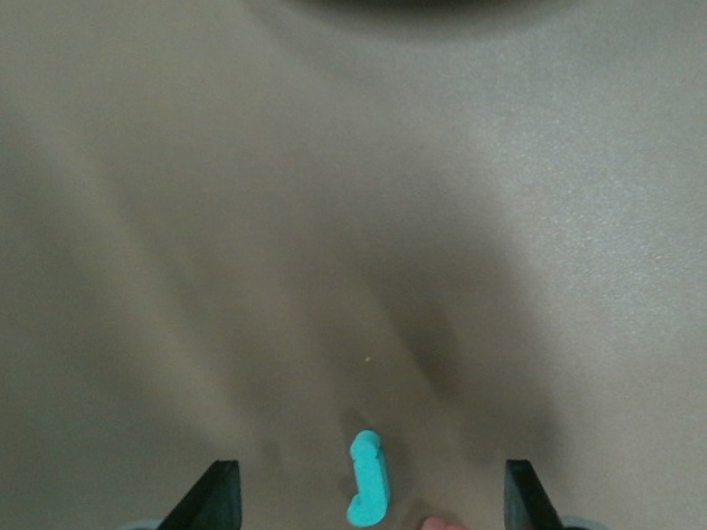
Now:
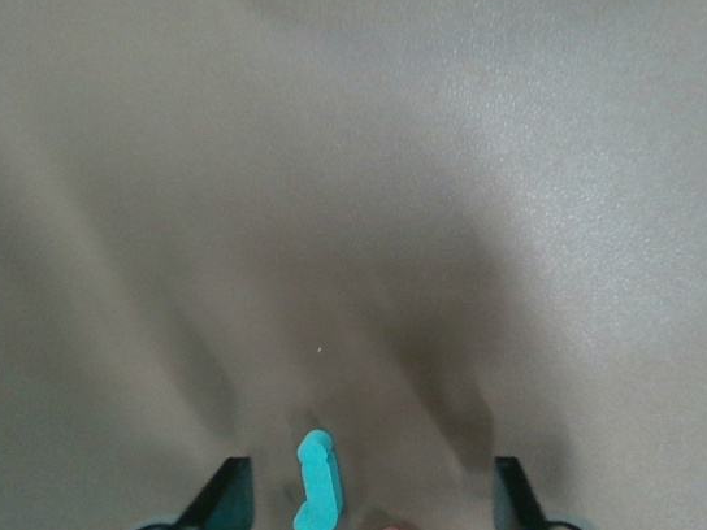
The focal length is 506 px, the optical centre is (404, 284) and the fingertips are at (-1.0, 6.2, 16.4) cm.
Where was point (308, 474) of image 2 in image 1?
[360, 469]
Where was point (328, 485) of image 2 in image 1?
[377, 479]
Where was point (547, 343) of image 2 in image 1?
[570, 350]
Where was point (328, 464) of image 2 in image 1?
[377, 460]
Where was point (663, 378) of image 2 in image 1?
[676, 380]
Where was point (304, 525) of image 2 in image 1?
[357, 515]
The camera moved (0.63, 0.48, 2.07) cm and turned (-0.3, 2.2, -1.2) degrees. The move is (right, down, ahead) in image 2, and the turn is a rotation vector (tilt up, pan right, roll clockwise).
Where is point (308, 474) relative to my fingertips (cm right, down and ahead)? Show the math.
In image 1: (360, 469)
Lens distortion: small
With the camera's turn undone = (360, 469) rotated by (0.3, -2.2, 1.2) degrees = (337, 466)
Disparity in x = 337 - 308 = 29 px
Pixels from centre = 337 - 404 = -67 px
Depth = (focal length * move right - pixels from centre * move ahead) / disparity = (506 * 0.63 - (-67) * 2.07) / 29 = (318.78 - (-138.69)) / 29 = 457.47 / 29 = 15.8 cm
Right of the camera = (x - centre x) * depth / focal length = (308 - 404) * 15.8 / 506 = -3.0 cm
Down from the camera = (y - centre y) * depth / focal length = (474 - 284) * 15.8 / 506 = 5.9 cm
From the fingertips = (right, down, depth) - fingertips = (-3.0, 5.9, 15.8) - (-1.0, 6.2, 16.4) = (-2.0, -0.3, -0.6) cm
Would the fingertips close on that exact spot? yes
